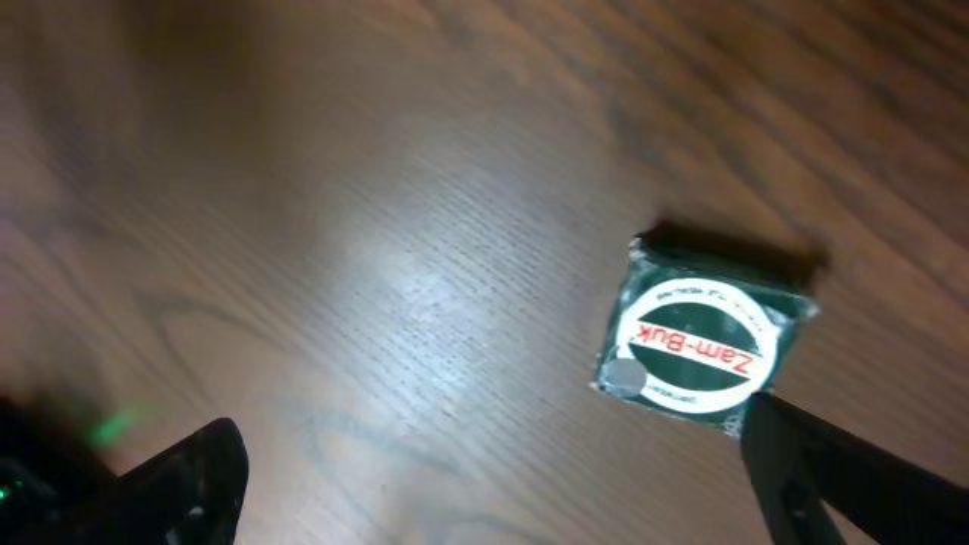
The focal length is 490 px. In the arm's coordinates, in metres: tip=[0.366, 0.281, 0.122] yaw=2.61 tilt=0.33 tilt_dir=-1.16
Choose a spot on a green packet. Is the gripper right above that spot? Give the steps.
Green packet: pixel (712, 311)
Going straight down, the gripper lands at: (559, 282)
Error right in the picture ≈ 0.059 m
Error up in the picture ≈ 0.001 m
Picture right, in the arm's axes = (cos(yaw), sin(yaw)) = (cos(2.61), sin(2.61)) = (-0.862, 0.507)
Picture up, in the arm's axes = (-sin(yaw), cos(yaw)) = (-0.507, -0.862)
Move = error right × picture right + error up × picture up = 0.059 × (-0.862, 0.507) + 0.001 × (-0.507, -0.862) = (-0.051, 0.029) m
Target = tip + move = (0.366, 0.281) + (-0.051, 0.029) = (0.315, 0.310) m
Length of the move = √((-0.051)² + 0.029²) = 0.059 m
Lined up (within 0.02 m)? 0.059 ≥ 0.02, so no
